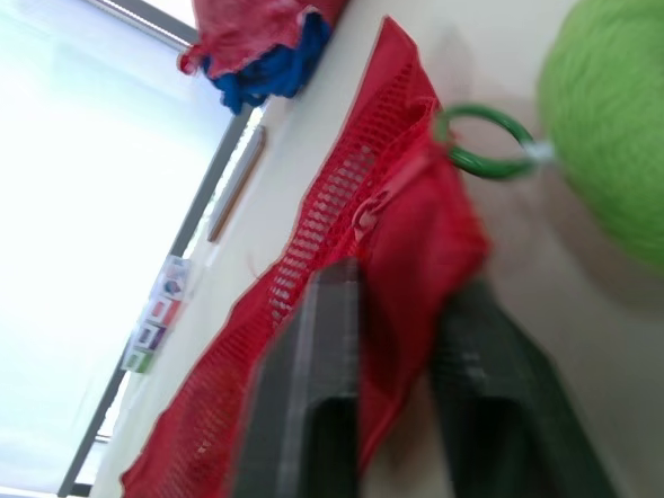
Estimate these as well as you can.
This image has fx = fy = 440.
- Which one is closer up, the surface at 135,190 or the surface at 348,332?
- the surface at 348,332
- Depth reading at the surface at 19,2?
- about 718 millimeters
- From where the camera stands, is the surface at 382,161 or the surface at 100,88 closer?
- the surface at 382,161
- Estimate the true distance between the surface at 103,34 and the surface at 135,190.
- about 274 millimeters
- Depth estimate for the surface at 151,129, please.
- about 799 millimeters
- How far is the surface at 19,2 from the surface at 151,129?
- about 274 millimeters
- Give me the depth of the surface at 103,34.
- about 743 millimeters
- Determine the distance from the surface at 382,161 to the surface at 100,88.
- about 808 millimeters
